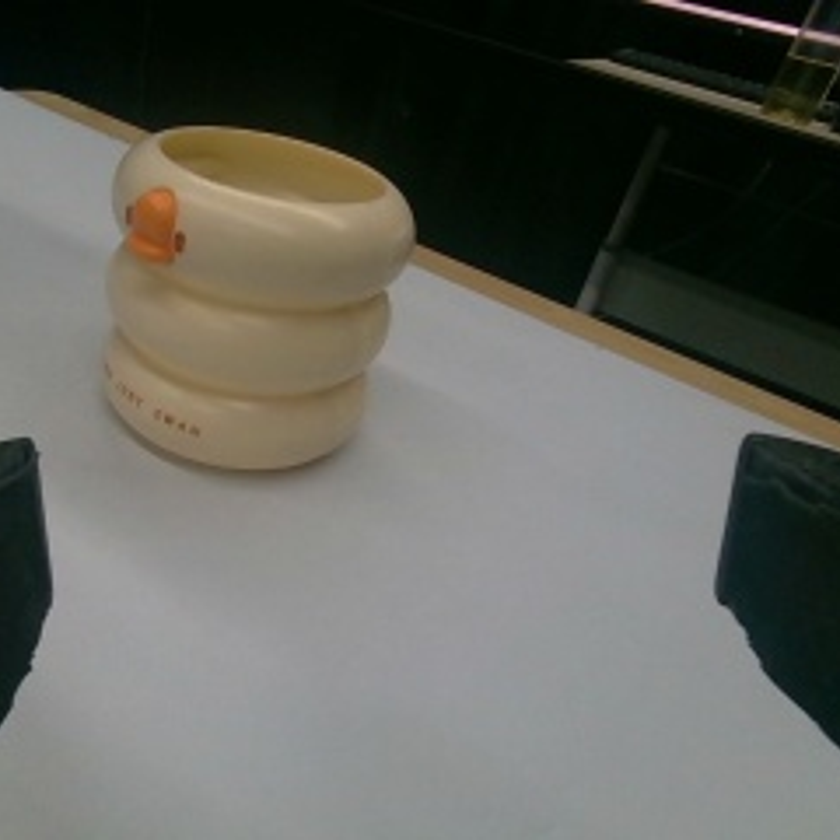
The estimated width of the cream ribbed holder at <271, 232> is 9.8 cm.
